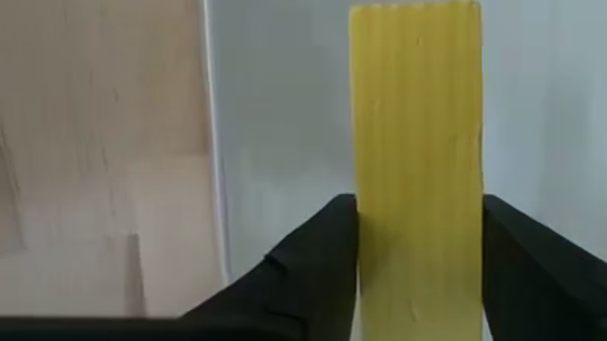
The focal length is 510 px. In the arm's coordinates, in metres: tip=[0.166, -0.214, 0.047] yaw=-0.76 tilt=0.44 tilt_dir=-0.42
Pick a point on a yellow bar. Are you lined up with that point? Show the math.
Yellow bar: pixel (415, 161)
Spot straight below the gripper: (422, 221)
Gap right in the image ≈ -0.008 m
Gap up in the image ≈ 0.017 m
Image right, in the arm's axes = (cos(yaw), sin(yaw)) = (cos(-0.76), sin(-0.76)) = (0.725, -0.689)
Image up, in the arm's axes = (-sin(yaw), cos(yaw)) = (0.689, 0.725)
Move = gap right · image right + gap up · image up = -0.008 · (0.725, -0.689) + 0.017 · (0.689, 0.725) = (0.006, 0.018) m
Target = tip + move = (0.166, -0.214) + (0.006, 0.018) = (0.172, -0.196) m
Distance to move = √(0.006² + 0.018²) = 0.019 m
Lined up (within 0.02 m)? 0.019 < 0.02, so yes
